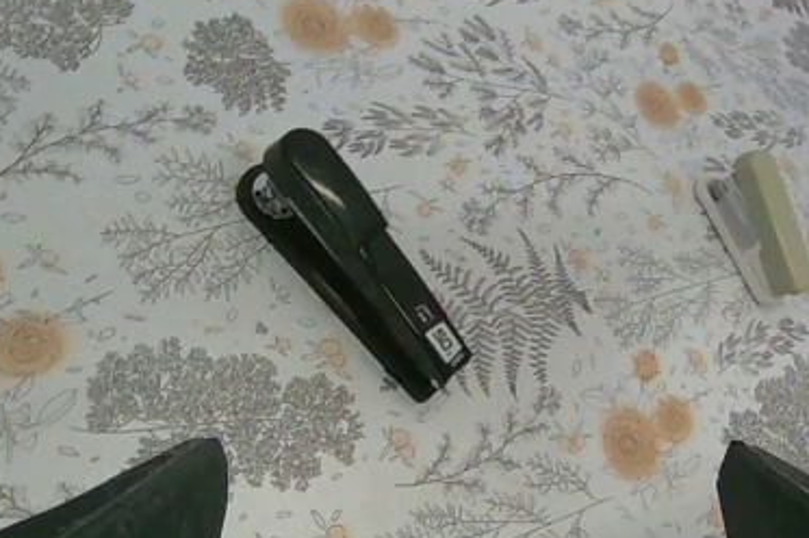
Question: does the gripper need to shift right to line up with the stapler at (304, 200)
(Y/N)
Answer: N

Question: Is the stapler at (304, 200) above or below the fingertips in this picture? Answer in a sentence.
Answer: The stapler at (304, 200) appears above the fingertips in the picture.

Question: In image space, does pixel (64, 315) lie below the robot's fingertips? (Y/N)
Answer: N.

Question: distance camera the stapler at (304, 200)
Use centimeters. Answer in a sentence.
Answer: The z-distance from the camera to the stapler at (304, 200) is 40.7 cm.

